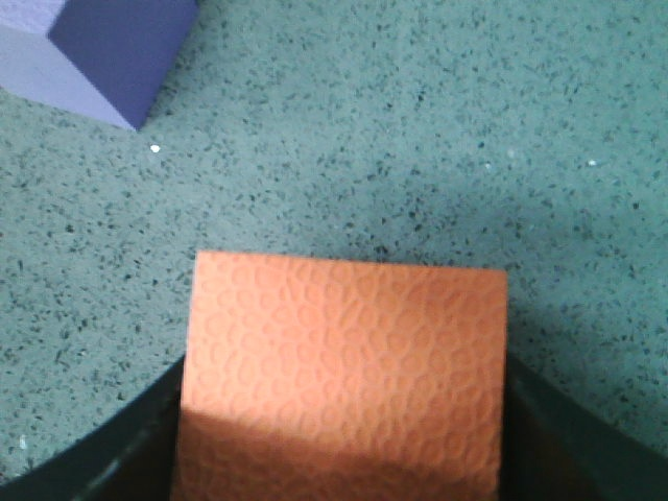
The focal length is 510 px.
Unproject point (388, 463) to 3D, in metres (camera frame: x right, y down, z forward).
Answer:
(0.010, 0.037, 0.086)

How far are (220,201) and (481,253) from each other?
3.72 inches

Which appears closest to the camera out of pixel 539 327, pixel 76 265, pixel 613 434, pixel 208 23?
pixel 613 434

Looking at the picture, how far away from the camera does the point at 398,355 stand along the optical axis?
87 mm

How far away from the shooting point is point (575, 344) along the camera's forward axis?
0.164 metres

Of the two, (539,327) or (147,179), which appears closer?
(539,327)

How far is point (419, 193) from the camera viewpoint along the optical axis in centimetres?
18.3

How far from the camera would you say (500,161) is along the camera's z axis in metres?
0.183

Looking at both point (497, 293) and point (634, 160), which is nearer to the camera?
point (497, 293)

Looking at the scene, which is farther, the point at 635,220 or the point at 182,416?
the point at 635,220

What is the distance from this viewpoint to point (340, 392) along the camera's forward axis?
87 mm

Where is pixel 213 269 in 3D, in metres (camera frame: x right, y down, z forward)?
(-0.021, 0.006, 0.091)

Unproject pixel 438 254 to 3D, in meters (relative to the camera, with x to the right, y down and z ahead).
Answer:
(0.037, 0.005, 0.176)

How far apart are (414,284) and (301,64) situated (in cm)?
13.9

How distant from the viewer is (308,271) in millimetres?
90

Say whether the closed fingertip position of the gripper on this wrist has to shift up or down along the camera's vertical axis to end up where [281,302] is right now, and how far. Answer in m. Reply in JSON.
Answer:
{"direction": "up", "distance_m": 0.021}

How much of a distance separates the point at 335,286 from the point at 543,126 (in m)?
0.131

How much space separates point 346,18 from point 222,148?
7.2 centimetres

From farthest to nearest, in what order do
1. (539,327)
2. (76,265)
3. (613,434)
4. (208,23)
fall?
(208,23), (76,265), (539,327), (613,434)

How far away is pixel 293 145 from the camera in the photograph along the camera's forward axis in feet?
0.631

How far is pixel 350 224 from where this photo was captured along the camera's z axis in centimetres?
18.2

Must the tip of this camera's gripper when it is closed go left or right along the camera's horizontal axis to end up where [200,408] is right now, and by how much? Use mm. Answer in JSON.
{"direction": "left", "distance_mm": 25}

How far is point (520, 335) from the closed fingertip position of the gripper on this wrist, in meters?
0.076

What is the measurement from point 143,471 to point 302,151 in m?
0.135

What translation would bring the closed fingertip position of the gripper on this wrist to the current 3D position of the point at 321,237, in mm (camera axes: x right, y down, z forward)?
(-6, -32, 65)

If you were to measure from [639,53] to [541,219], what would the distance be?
2.98 inches

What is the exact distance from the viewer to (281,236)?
183 mm
